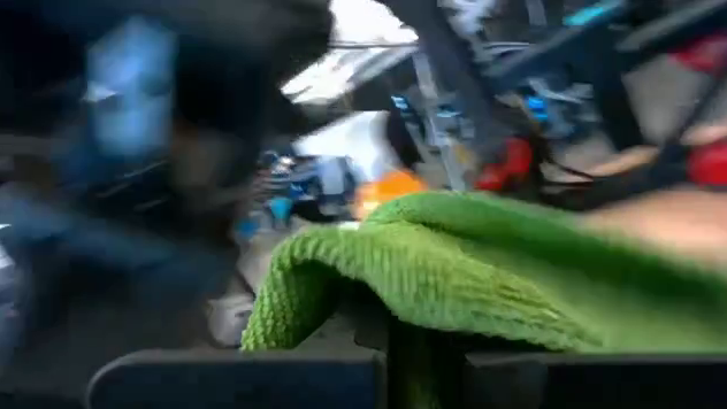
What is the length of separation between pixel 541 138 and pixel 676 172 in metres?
0.16

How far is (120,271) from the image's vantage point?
0.348 feet

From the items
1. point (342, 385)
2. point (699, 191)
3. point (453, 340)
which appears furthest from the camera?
point (699, 191)

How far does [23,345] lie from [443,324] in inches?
4.19

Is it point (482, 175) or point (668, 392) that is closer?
point (668, 392)

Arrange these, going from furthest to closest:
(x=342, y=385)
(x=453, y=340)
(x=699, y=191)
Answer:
(x=699, y=191), (x=453, y=340), (x=342, y=385)

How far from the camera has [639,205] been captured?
45.5cm

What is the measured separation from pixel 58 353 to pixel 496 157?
0.47m

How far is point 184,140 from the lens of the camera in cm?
10.8

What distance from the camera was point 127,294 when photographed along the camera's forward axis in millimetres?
106

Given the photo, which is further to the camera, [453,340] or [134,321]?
[134,321]

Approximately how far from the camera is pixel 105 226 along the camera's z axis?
4.13 inches

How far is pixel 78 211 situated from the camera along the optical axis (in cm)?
10.3

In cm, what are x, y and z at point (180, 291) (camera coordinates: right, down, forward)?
(-5.5, 2.6, 11.0)

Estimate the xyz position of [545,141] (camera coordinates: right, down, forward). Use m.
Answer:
(0.240, -0.083, 0.488)

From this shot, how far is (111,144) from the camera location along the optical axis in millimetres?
102

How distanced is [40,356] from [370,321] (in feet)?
0.30

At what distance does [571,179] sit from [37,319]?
0.57 meters

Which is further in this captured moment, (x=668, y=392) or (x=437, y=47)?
(x=437, y=47)

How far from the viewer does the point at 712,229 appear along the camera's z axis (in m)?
0.35

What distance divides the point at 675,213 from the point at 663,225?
28 millimetres

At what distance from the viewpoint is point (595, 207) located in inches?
19.49

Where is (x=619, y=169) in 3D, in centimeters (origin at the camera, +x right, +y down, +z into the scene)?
(34.5, -4.7, 49.5)
